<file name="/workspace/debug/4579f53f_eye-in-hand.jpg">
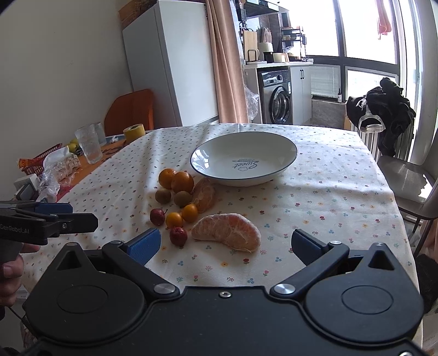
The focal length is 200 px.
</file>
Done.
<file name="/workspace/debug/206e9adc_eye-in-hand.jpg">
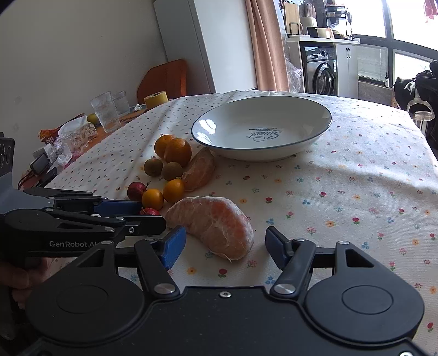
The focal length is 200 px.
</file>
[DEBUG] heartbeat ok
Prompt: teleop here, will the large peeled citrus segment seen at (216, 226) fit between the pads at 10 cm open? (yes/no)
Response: Yes

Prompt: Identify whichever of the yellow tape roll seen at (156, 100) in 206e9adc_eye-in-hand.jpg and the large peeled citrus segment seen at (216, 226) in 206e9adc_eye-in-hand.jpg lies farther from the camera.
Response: The yellow tape roll

